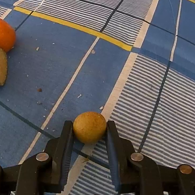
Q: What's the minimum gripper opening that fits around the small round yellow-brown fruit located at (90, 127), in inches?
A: 0.9 inches.
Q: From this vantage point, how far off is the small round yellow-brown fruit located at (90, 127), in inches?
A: 4.2 inches.
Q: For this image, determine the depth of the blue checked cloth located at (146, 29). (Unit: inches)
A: 6.7 inches.
